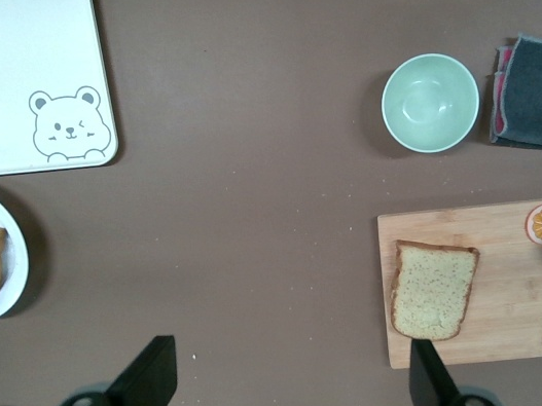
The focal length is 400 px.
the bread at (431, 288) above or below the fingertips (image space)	Above
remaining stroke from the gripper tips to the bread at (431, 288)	38 centimetres
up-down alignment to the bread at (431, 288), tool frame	11 centimetres down
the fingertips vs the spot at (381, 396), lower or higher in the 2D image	Higher
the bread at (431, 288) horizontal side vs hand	Right
